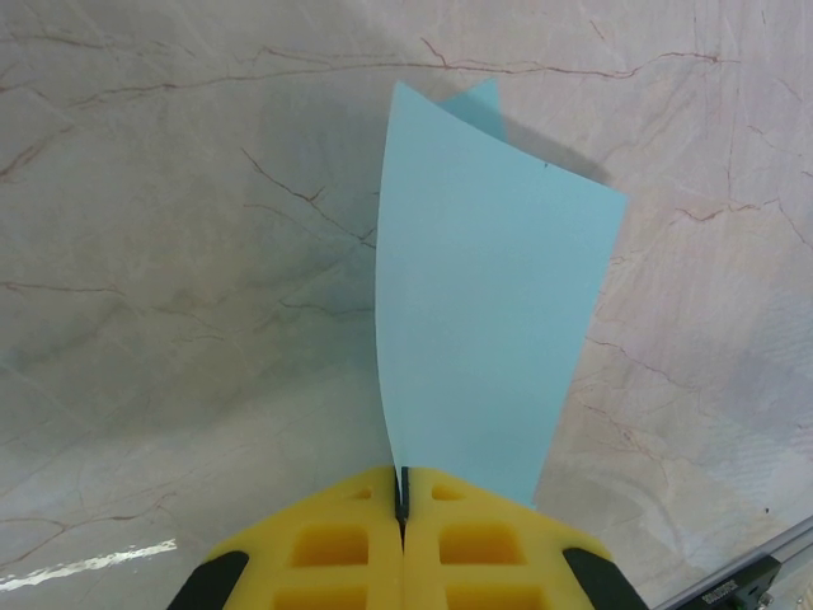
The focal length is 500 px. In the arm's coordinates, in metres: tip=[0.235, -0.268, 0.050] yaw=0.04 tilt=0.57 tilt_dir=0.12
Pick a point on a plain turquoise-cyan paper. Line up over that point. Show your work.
Plain turquoise-cyan paper: at (496, 238)
Going straight down, the gripper lands at: (325, 406)
Gap right in the picture: about 0.047 m
Gap up in the picture: about 0.034 m
Picture right, in the arm's axes = (cos(yaw), sin(yaw)) = (cos(0.04), sin(0.04)) = (0.999, 0.040)
Picture up, in the arm's axes = (-sin(yaw), cos(yaw)) = (-0.040, 0.999)
Move = gap right * picture right + gap up * picture up = 0.047 * (0.999, 0.040) + 0.034 * (-0.040, 0.999) = (0.046, 0.036) m
Target = tip + move = (0.235, -0.268) + (0.046, 0.036) = (0.281, -0.232) m
Length of the move = sqrt(0.046^2 + 0.036^2) = 0.058 m
Lined up already (within 0.02 m)? 0.058 >= 0.02, so no
